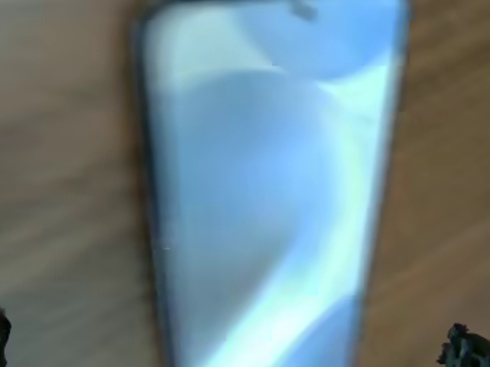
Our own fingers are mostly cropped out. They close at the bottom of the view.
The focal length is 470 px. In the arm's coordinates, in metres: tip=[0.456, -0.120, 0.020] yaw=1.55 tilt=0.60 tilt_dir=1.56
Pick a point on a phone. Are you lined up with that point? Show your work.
Phone: at (270, 63)
Going straight down, the gripper lands at: (171, 294)
Error right in the image ≈ 0.025 m
Error up in the image ≈ 0.053 m
Image right, in the arm's axes = (cos(yaw), sin(yaw)) = (cos(1.55), sin(1.55)) = (0.021, 1.000)
Image up, in the arm's axes = (-sin(yaw), cos(yaw)) = (-1.000, 0.021)
Move = error right · image right + error up · image up = 0.025 · (0.021, 1.000) + 0.053 · (-1.000, 0.021) = (-0.052, 0.026) m
Target = tip + move = (0.456, -0.120) + (-0.052, 0.026) = (0.404, -0.094) m
Distance to move = √((-0.052)² + 0.026²) = 0.058 m
Lined up (within 0.02 m)? 0.058 ≥ 0.02, so no
